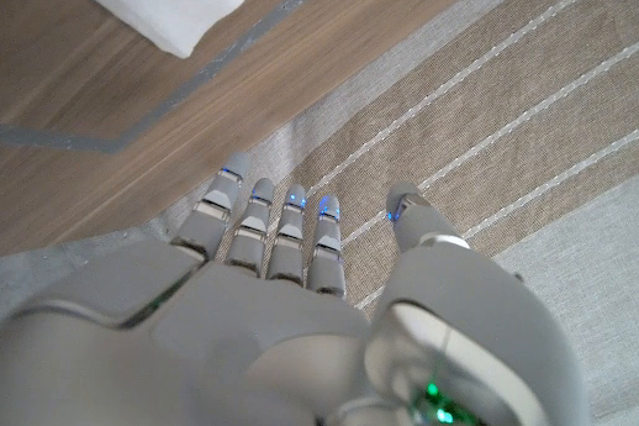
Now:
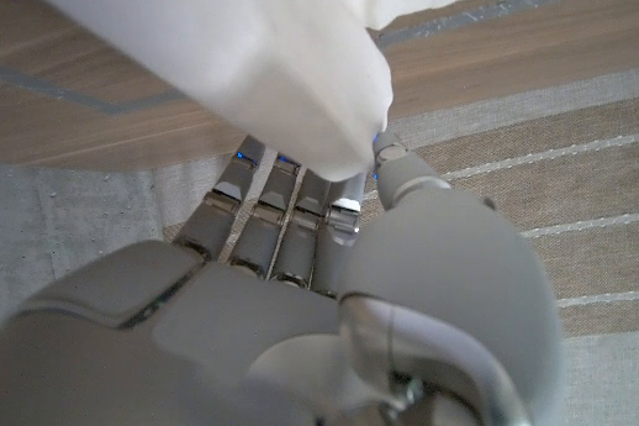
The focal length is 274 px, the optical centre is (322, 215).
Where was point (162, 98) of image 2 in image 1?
[150, 118]
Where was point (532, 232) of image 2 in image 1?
[522, 117]
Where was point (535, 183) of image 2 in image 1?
[508, 71]
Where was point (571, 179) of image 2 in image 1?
[540, 53]
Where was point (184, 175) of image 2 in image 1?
[191, 207]
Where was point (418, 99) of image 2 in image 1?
[372, 38]
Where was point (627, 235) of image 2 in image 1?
[611, 80]
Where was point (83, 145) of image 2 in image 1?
[97, 200]
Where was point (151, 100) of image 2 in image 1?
[142, 124]
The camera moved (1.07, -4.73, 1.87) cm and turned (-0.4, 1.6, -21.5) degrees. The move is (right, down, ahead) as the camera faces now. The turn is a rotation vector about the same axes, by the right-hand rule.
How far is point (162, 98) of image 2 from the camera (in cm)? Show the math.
Match in image 1: (150, 118)
Lens distortion: small, but non-square pixels can throw off triangulation
Depth: about 23.0 cm
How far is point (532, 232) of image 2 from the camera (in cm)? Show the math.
Match in image 1: (522, 117)
Lens distortion: small, but non-square pixels can throw off triangulation
Depth: about 43.1 cm
